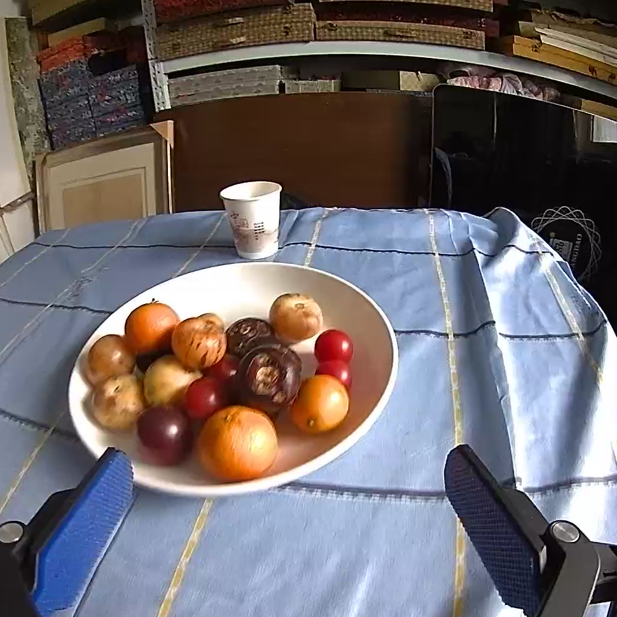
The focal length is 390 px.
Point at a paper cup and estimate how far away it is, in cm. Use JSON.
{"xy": [250, 203], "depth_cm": 43.2}
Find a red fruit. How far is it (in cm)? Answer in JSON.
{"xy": [204, 399], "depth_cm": 24.2}
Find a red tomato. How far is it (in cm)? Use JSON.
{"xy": [335, 344], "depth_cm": 29.3}
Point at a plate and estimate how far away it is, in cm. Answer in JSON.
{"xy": [240, 289], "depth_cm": 39.1}
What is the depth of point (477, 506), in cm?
8.5
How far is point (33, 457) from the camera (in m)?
0.259
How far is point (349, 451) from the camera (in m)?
0.258
